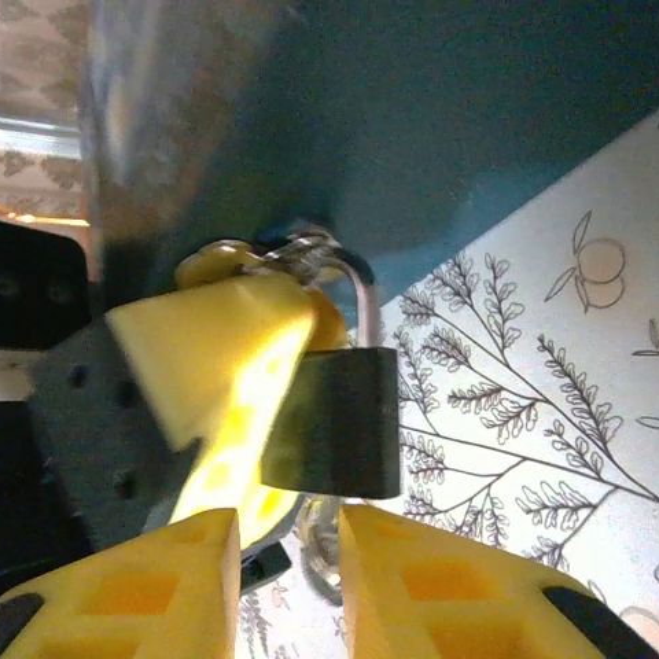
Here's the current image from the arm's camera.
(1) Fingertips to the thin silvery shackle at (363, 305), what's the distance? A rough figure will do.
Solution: roughly 4 centimeters
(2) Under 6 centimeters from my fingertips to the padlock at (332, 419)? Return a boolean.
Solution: True
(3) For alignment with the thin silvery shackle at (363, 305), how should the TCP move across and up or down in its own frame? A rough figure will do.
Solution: To center the thin silvery shackle at (363, 305) on the tool axis, the gripper moves 1 centimeter to the right and 3 centimeters up.
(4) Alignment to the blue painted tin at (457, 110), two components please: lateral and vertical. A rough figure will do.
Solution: Roughly 3 centimeters to the right and 7 centimeters up.
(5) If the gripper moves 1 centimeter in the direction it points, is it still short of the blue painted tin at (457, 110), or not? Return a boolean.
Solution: True
